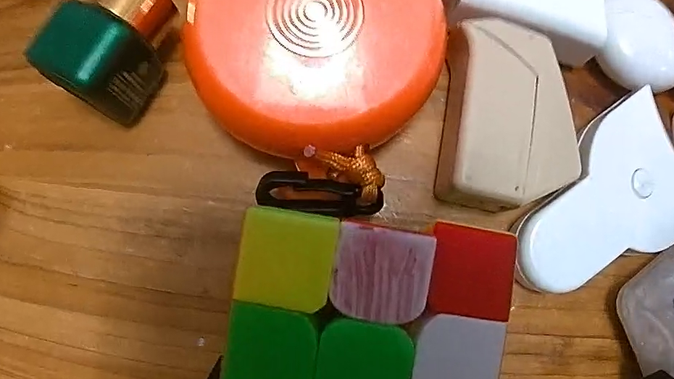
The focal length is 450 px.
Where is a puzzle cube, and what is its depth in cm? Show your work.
Location: (363, 353)
Endpoints: (228, 332), (499, 370)
Size in pixels = sqrt((499 - 228)^2 + (370 - 332)^2) = 274 px
Actual size ≈ 5.0 cm
Depth = focal length * actual size / size in pixels = 450 * 5.0 / 274 = 8.2 cm
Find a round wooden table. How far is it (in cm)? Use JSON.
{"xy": [19, 273], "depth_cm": 13.6}
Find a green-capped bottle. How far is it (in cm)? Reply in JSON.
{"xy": [95, 56], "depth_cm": 10.5}
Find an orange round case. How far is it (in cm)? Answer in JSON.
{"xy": [316, 34], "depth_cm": 10.1}
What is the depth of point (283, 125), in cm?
10.6
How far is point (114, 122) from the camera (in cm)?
14.0
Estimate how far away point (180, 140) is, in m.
0.140
